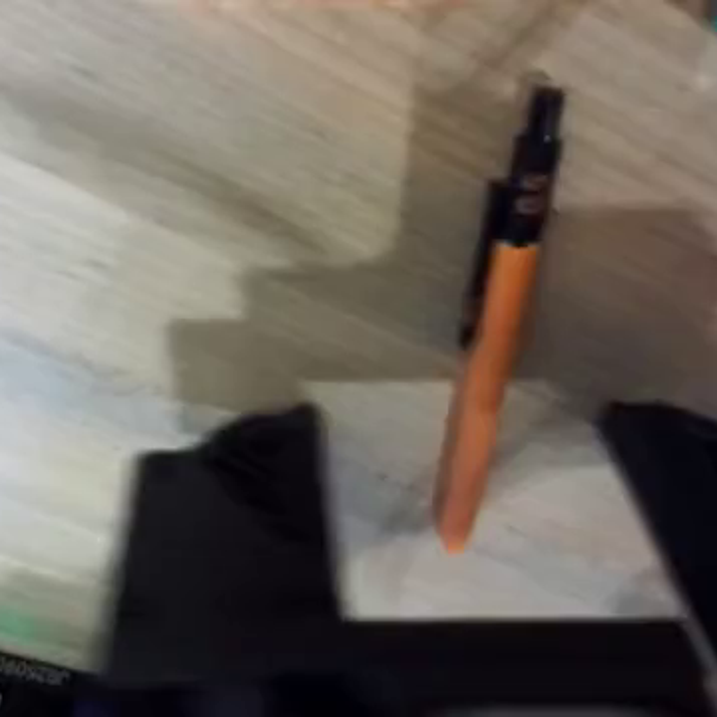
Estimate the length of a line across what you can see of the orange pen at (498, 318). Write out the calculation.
True span: about 1.4 cm
Opposite edges: (464, 311), (522, 324)
Span in pixels = sqrt((522 - 464)^2 + (324 - 311)^2) = 59 px
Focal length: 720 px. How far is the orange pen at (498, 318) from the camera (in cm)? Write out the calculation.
Distance from the camera = focal length * true span / span in pixels = 720 * 1.4 / 59 = 17.1 cm
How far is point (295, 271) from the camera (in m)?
0.18
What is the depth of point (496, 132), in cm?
15.7
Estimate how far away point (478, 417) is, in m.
0.20
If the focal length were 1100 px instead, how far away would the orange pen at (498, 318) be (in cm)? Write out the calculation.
Distance from the camera = focal length * true span / span in pixels = 1100 * 1.4 / 59 = 26.1 cm
